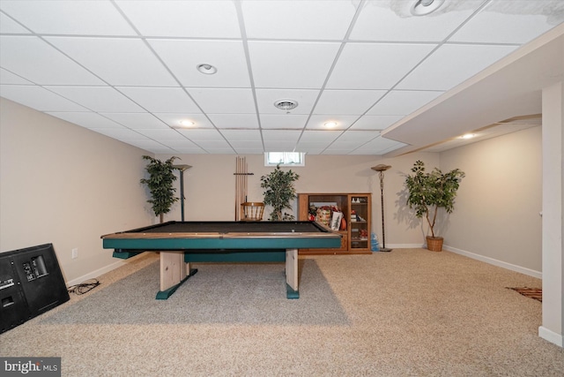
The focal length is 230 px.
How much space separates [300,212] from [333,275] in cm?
179

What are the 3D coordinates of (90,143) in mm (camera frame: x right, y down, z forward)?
(-2961, -694, 3521)

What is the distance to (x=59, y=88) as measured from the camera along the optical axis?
7.21 ft

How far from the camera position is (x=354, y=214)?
208 inches

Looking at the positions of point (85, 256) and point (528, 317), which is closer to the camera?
point (528, 317)

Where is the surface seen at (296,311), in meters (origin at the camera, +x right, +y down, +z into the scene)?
(0.16, 1.34, 2.49)

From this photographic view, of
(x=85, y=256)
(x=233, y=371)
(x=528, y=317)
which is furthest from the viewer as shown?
(x=85, y=256)

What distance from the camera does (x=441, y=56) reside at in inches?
67.3

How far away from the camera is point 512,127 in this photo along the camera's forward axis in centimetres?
357

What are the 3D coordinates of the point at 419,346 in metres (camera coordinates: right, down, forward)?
(1.15, 1.33, 1.92)

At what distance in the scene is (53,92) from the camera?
2.27 m

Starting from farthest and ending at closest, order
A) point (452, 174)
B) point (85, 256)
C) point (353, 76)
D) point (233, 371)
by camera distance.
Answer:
point (452, 174), point (85, 256), point (353, 76), point (233, 371)

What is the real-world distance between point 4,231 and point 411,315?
4.37 m

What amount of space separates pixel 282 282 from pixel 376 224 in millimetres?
3200

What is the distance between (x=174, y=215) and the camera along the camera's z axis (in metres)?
5.35

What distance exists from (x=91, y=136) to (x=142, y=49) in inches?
108

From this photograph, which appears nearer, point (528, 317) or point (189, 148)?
point (528, 317)

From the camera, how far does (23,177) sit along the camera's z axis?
2.57 meters

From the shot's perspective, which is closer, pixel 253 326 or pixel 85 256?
pixel 253 326

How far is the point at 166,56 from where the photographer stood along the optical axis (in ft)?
5.58

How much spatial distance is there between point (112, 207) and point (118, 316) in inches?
87.7

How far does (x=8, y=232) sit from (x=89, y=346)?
165 centimetres

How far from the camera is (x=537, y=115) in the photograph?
2.80m
